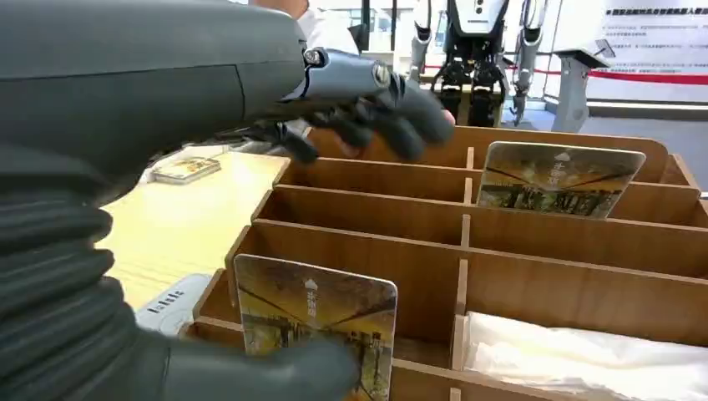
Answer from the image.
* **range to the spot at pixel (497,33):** 1.84 m
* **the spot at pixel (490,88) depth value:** 1.93 m
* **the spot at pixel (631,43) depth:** 4.98 m
